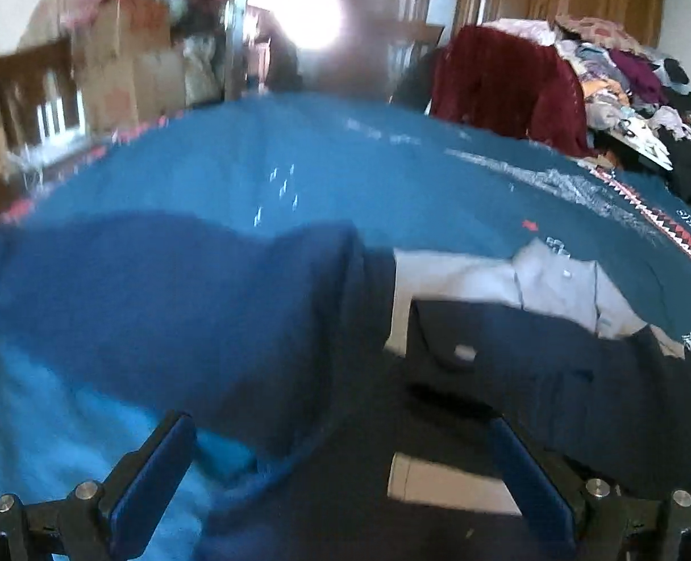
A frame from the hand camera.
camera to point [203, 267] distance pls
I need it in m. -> 0.269m
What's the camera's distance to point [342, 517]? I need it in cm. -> 13.4cm
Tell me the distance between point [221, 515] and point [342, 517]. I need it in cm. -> 5.6cm
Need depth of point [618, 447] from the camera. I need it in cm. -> 17.7cm
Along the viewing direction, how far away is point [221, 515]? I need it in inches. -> 4.9in
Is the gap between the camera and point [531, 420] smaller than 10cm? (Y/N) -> N
